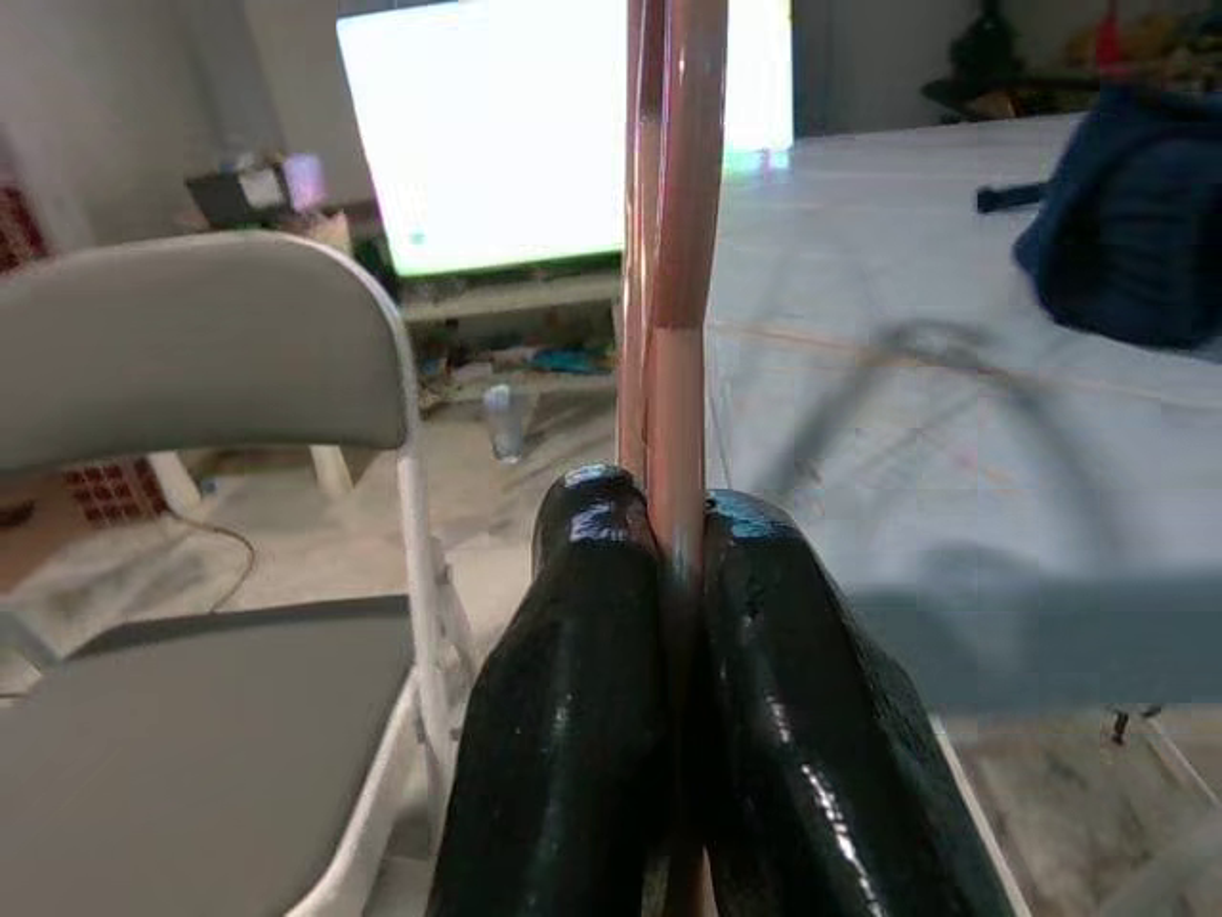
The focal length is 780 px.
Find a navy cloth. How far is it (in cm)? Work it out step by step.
Location: (1121, 247)
Endpoints: (1117, 86), (1117, 339)
Size in the image = 339 - 86 = 253 px
Real size ≈ 9.1 cm
Distance = focal length × real size / size in the image = 780 × 9.1 / 253 = 28.1 cm
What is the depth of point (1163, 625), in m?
0.188
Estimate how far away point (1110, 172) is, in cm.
27.1
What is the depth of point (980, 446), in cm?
23.6
